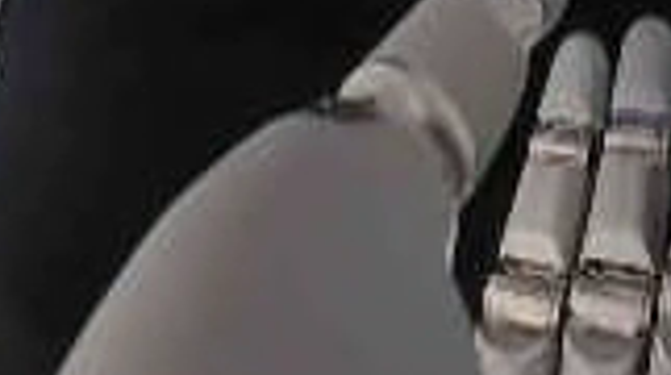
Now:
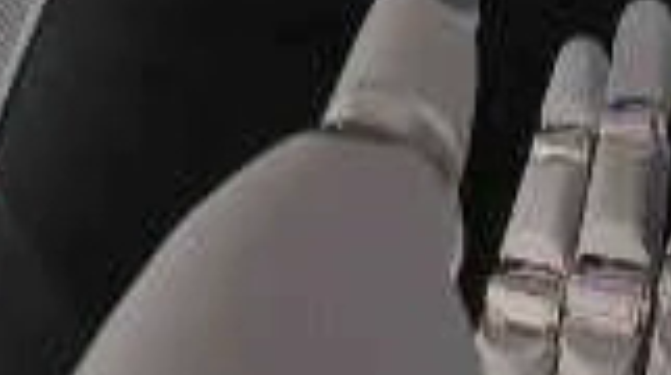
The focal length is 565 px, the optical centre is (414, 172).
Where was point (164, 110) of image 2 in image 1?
[114, 130]
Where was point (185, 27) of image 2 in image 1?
[124, 43]
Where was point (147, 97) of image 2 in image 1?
[96, 121]
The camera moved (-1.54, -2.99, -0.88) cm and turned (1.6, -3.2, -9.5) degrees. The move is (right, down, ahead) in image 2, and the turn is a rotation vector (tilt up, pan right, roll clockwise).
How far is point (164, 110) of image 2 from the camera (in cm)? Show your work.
In image 1: (114, 130)
Lens distortion: too large to triangulate
Estimated depth ≈ 104.5 cm
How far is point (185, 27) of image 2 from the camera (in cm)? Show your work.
In image 1: (124, 43)
Lens distortion: too large to triangulate
Estimated depth ≈ 109.7 cm
